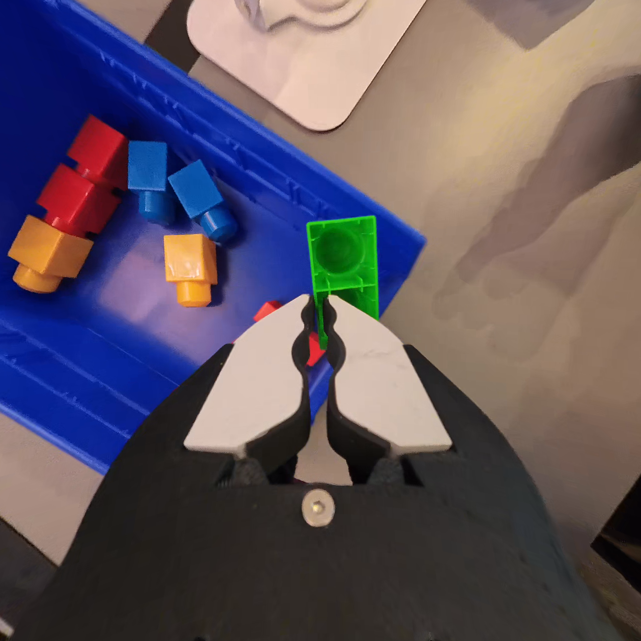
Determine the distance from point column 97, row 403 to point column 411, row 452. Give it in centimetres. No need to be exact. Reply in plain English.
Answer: A straight line from point column 97, row 403 to point column 411, row 452 would be 22 centimetres long.
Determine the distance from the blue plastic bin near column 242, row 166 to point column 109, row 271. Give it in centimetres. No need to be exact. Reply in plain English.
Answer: A straight line from the blue plastic bin near column 242, row 166 to point column 109, row 271 would be 16 centimetres long.
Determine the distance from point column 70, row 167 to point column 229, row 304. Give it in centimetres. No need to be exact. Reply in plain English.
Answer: A straight line from point column 70, row 167 to point column 229, row 304 would be 17 centimetres long.
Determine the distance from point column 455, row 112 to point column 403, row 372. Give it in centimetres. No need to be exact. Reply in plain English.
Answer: A straight line from point column 455, row 112 to point column 403, row 372 would be 29 centimetres long.
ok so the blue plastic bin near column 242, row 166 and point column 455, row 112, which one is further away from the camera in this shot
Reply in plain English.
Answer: Of the pair the blue plastic bin near column 242, row 166 and point column 455, row 112, the one farther out is point column 455, row 112.
